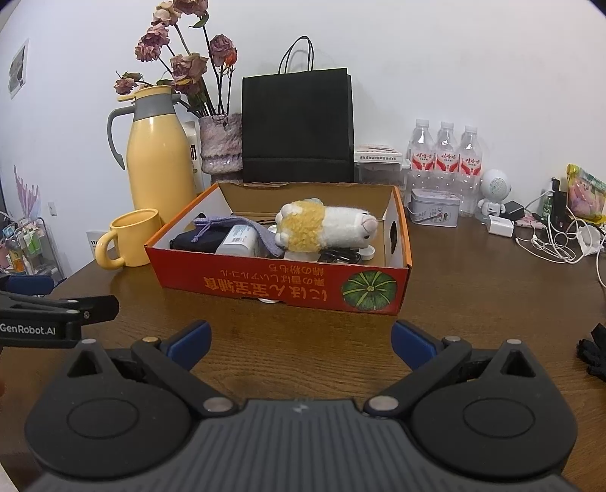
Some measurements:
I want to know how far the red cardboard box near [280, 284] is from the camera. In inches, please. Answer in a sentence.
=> The z-distance from the camera to the red cardboard box near [280, 284] is 12.3 inches.
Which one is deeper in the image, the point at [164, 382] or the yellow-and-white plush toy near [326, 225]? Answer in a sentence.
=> In terms of distance to the camera, between the yellow-and-white plush toy near [326, 225] and the point at [164, 382] the larger belongs to the yellow-and-white plush toy near [326, 225].
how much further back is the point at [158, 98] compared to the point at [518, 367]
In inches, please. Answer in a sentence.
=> The range offset of the point at [158, 98] beyond the point at [518, 367] is 14.4 inches.
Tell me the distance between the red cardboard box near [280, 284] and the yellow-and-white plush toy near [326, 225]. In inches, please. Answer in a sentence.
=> A string stretched from the red cardboard box near [280, 284] to the yellow-and-white plush toy near [326, 225] would measure 3.3 inches.
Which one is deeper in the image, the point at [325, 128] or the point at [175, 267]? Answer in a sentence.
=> Measured from the camera, the farther of the point at [175, 267] and the point at [325, 128] is the point at [325, 128].
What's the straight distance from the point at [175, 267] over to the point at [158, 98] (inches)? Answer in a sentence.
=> The distance separating the point at [175, 267] and the point at [158, 98] is roughly 13.6 inches.
